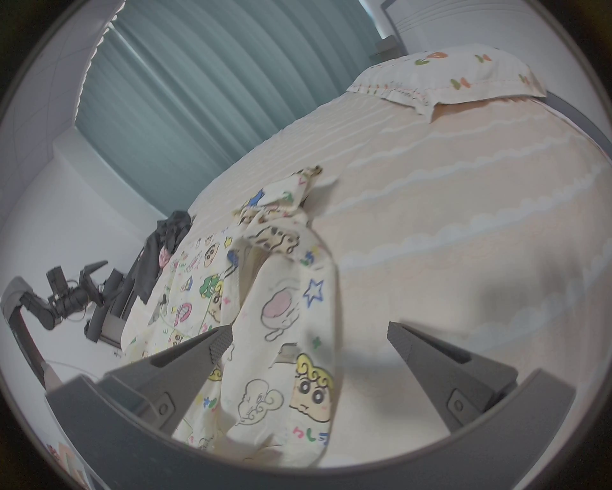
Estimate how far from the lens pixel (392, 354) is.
~0.085 metres
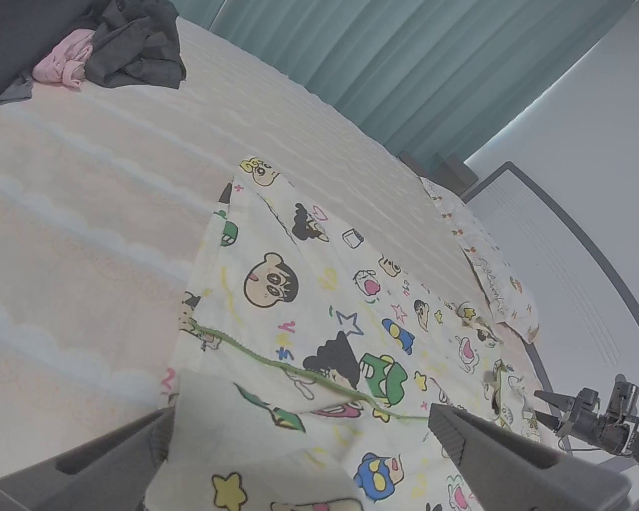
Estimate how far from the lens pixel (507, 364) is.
~0.373 metres
